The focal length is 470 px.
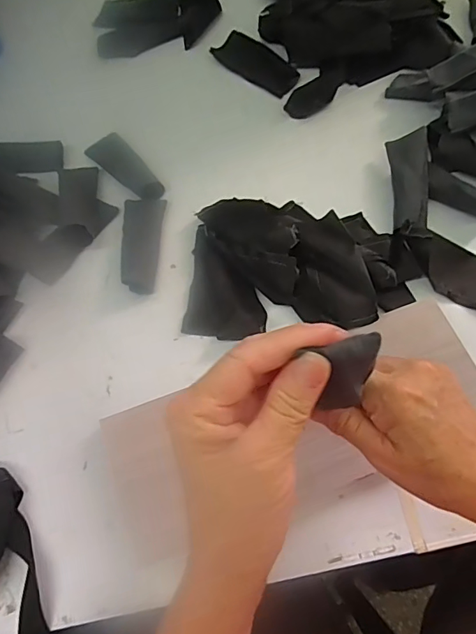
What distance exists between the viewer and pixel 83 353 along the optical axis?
1.437ft

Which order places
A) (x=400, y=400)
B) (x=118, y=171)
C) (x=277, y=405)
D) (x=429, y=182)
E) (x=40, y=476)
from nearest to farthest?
(x=277, y=405) < (x=400, y=400) < (x=40, y=476) < (x=429, y=182) < (x=118, y=171)

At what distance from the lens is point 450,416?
254mm

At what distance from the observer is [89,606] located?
1.173 ft

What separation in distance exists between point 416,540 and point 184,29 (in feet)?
2.07

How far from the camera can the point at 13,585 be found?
14.31 inches

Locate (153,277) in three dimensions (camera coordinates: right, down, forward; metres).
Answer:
(-0.083, -0.039, 0.462)

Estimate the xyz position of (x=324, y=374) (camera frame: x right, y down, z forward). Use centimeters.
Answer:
(3.7, 2.4, 19.9)

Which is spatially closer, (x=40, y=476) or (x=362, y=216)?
(x=40, y=476)

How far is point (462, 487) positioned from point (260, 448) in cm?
12.6

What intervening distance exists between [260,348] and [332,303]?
0.23 meters

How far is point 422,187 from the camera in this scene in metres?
0.46

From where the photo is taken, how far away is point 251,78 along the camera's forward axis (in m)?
0.57

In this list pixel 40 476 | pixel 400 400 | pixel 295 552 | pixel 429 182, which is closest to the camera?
pixel 400 400

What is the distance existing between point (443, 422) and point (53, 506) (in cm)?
31.3

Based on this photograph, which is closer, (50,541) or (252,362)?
(252,362)

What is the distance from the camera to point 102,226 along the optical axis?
0.48 metres

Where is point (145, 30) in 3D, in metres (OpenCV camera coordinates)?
(-0.120, -0.371, 0.605)

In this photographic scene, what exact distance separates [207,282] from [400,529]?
0.27 m

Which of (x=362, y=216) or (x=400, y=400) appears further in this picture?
(x=362, y=216)

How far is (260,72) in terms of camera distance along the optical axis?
1.871 feet

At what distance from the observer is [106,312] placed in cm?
45.6

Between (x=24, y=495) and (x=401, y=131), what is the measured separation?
0.52 meters
